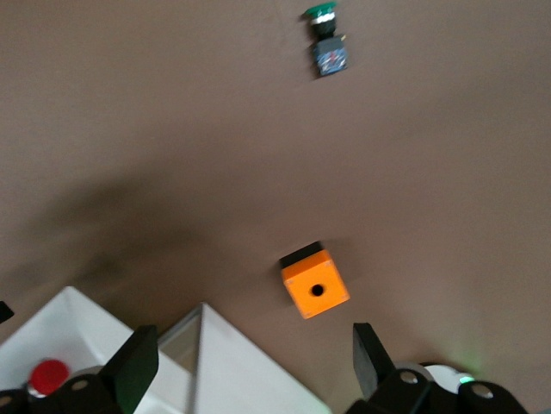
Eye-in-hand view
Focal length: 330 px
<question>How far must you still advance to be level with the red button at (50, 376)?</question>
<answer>17cm.</answer>
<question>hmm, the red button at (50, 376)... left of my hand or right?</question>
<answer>Left.</answer>
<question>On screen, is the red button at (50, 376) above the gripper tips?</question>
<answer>No.</answer>
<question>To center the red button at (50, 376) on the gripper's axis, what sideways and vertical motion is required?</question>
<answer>Left by 23cm, down by 14cm.</answer>
